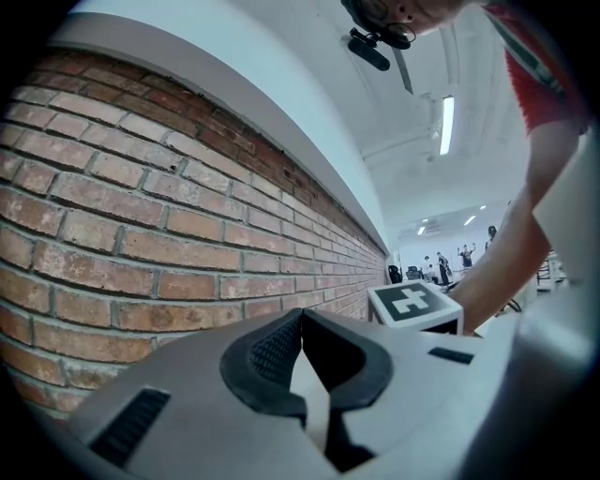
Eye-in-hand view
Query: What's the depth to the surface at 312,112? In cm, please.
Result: 54cm, roughly.
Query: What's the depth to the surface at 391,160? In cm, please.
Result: 224cm, roughly.
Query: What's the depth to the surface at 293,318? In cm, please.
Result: 9cm, roughly.
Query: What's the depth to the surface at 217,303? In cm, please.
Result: 25cm, roughly.
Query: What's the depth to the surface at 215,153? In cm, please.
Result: 30cm, roughly.
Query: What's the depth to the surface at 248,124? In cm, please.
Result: 38cm, roughly.
